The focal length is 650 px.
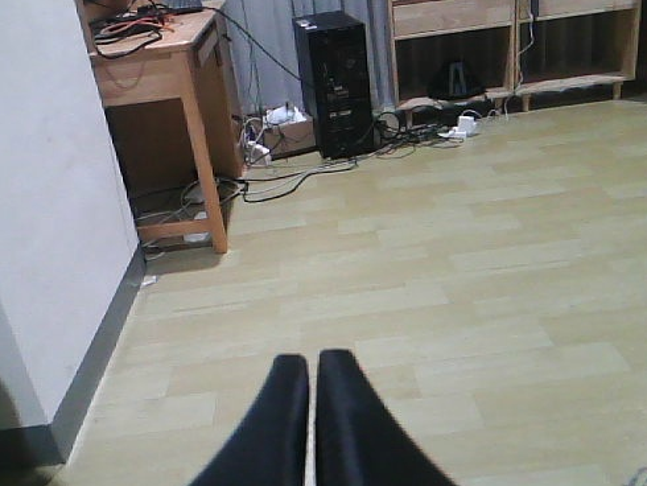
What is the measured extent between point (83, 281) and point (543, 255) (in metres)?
1.328

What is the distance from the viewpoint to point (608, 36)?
3.432m

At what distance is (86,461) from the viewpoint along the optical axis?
1.432 m

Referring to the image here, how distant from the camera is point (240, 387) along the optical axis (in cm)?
159.9

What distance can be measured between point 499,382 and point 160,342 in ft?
2.993

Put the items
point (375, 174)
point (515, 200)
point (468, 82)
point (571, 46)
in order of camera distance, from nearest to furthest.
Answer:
point (515, 200) < point (375, 174) < point (468, 82) < point (571, 46)

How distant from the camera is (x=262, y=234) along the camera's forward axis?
7.847ft

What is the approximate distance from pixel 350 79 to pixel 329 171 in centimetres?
41.1

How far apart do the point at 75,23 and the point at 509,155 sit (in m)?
1.801

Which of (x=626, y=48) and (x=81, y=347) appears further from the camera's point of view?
(x=626, y=48)

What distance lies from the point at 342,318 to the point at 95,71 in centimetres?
106.4

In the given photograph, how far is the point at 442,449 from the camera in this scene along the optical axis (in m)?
1.343

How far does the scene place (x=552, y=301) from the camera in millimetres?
1781

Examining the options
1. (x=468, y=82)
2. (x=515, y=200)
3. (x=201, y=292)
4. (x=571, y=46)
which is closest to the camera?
(x=201, y=292)

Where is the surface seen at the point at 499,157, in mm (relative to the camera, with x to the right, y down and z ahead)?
(750, -363, 2805)

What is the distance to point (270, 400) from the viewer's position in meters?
0.098

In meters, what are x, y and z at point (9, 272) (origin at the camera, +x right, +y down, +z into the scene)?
(-0.622, 0.059, 1.300)

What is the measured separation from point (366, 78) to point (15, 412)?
2051 millimetres

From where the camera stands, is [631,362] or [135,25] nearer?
[631,362]

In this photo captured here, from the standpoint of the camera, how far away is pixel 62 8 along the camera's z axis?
1.762 metres

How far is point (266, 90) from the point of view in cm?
359.5

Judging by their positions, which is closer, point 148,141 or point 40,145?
point 40,145

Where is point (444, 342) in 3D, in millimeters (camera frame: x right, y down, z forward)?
(306, 253, 1672)
